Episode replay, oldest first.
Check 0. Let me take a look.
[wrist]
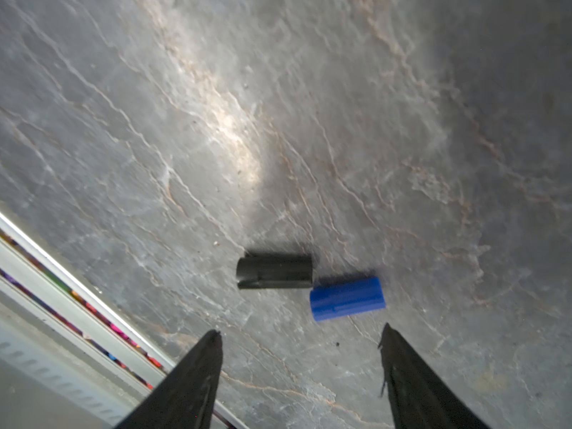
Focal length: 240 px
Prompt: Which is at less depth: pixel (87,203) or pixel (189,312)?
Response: pixel (87,203)

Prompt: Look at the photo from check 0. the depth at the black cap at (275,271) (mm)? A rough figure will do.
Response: 112

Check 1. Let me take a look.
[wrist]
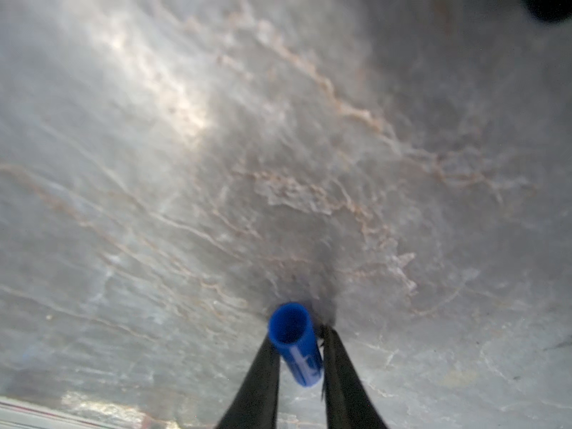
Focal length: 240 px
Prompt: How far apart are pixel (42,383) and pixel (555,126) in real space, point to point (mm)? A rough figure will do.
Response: 205

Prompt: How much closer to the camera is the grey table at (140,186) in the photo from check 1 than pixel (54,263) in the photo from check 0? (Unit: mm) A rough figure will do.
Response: 87

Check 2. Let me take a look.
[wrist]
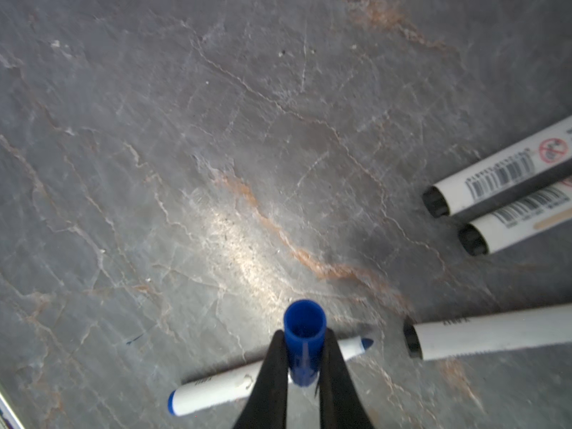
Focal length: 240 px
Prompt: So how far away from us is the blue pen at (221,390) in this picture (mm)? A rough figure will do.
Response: 139

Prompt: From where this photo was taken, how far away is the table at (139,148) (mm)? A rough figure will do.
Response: 138

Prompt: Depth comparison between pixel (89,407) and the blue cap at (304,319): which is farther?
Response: pixel (89,407)

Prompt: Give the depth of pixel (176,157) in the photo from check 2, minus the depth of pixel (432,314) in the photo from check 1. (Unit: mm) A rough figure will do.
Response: 46

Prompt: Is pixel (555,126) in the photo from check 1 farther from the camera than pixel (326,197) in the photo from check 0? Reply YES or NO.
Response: NO

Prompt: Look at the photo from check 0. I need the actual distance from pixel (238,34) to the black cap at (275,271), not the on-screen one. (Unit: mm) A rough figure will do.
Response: 86

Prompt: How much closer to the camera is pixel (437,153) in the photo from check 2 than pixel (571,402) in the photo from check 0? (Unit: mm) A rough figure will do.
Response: 41

